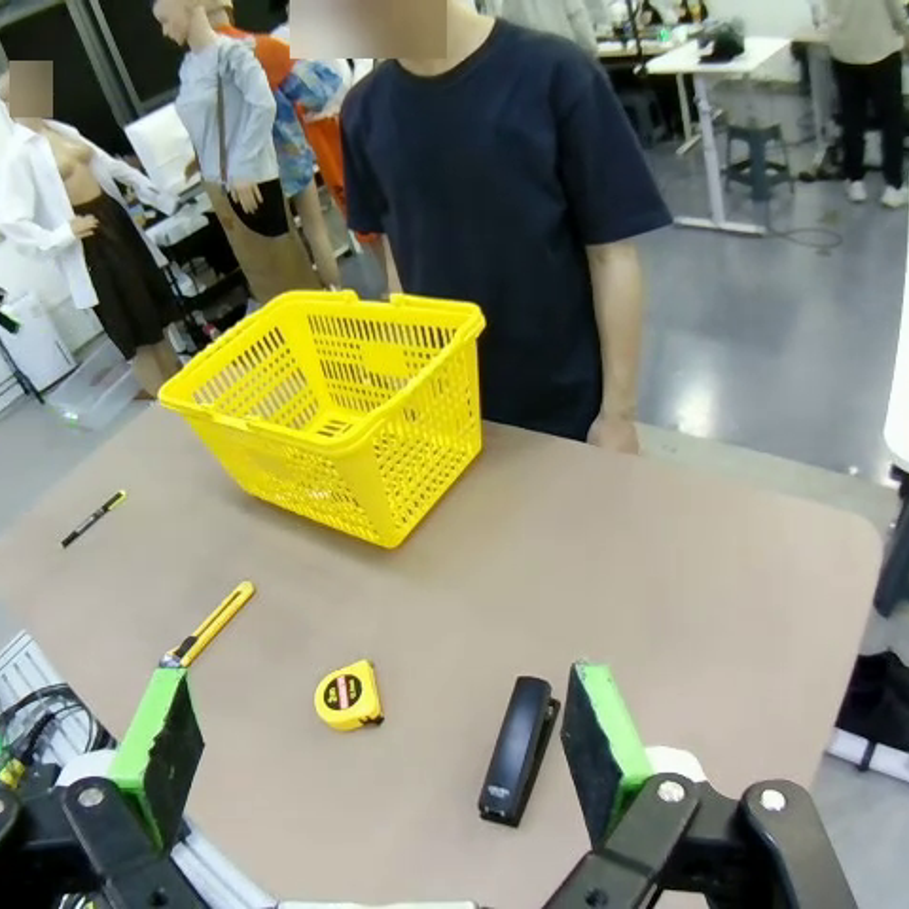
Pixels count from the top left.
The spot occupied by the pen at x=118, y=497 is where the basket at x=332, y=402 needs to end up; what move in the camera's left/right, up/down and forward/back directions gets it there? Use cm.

left by 34.6 / down by 14.1 / forward by 4.6

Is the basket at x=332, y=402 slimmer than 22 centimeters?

No.

